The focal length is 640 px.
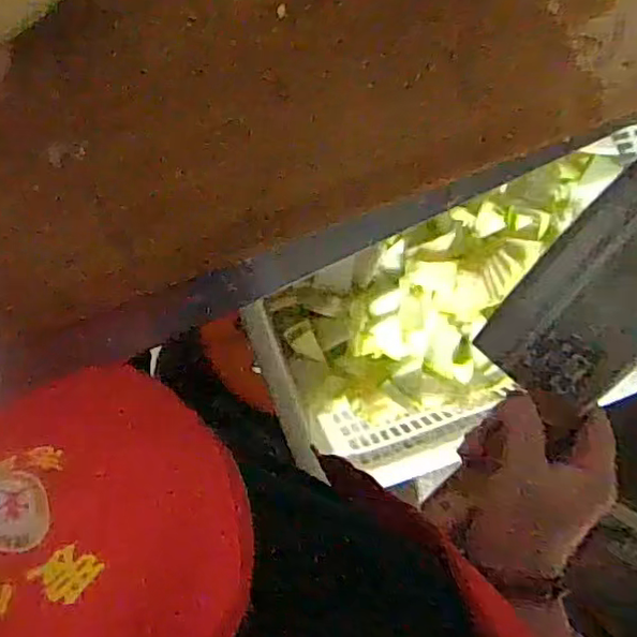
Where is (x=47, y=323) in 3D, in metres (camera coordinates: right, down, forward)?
(-0.218, 0.004, 0.484)

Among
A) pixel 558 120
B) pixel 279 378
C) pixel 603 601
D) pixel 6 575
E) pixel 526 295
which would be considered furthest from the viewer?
pixel 603 601

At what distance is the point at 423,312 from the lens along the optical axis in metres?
0.802

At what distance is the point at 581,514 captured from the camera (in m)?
0.431

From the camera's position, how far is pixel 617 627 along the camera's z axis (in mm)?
1452

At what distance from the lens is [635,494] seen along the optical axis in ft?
3.773

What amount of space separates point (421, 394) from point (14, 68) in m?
0.601

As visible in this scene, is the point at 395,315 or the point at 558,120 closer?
the point at 558,120

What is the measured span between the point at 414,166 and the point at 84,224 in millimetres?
275

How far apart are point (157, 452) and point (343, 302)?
0.555 metres

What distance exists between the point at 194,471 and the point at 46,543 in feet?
0.221

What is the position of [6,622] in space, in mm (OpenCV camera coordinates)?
(-89, 86, 178)

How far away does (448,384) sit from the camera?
828 millimetres

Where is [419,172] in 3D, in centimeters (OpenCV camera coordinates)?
(7.8, -12.4, 54.8)

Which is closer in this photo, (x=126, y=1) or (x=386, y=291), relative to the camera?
(x=126, y=1)

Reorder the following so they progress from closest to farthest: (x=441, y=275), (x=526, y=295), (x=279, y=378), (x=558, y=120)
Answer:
(x=526, y=295) → (x=558, y=120) → (x=279, y=378) → (x=441, y=275)

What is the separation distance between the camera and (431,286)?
0.799m

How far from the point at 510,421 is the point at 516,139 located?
0.233 m

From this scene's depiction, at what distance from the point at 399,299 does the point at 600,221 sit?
33.4 cm

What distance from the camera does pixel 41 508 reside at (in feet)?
0.708

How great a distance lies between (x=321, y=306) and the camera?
32.14 inches

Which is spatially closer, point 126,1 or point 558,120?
point 126,1

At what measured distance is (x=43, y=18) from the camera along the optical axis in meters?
0.419
